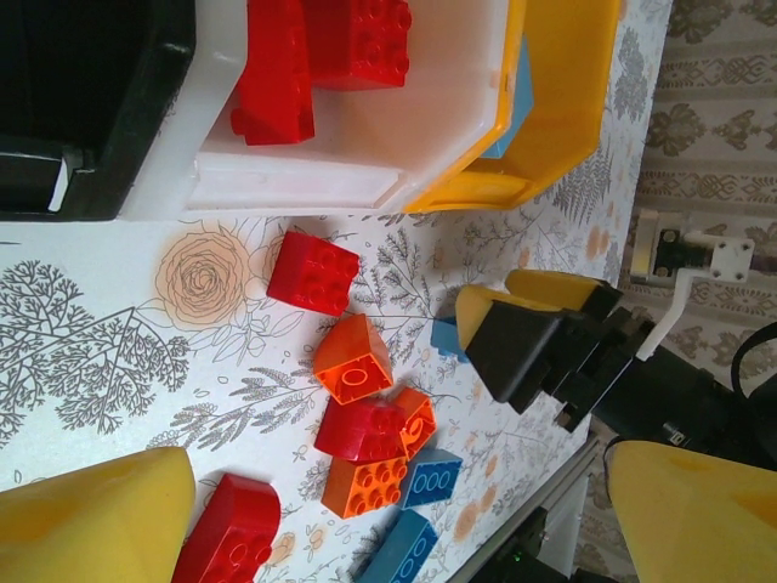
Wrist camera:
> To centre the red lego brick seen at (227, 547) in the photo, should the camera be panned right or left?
Left.
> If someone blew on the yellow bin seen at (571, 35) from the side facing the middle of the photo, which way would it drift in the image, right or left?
Right.
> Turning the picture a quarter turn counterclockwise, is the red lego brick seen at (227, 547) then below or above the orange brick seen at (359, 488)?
Below.
